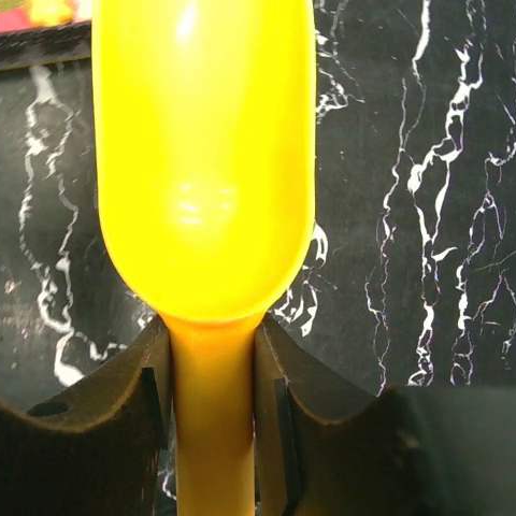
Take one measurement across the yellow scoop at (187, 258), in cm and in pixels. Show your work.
Real size ≈ 5.2 cm
Opposite edges: (112, 258), (302, 258)
Size in pixels = 302 - 112 = 190 px
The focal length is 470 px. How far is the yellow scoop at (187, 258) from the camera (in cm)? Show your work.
Distance = focal length × real size / size in pixels = 470 × 5.2 / 190 = 12.9 cm
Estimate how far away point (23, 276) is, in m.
0.27
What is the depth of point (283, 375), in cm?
9.1
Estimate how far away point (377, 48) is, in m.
0.32
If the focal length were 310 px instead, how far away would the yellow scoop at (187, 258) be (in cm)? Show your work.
Distance = focal length × real size / size in pixels = 310 × 5.2 / 190 = 8.5 cm
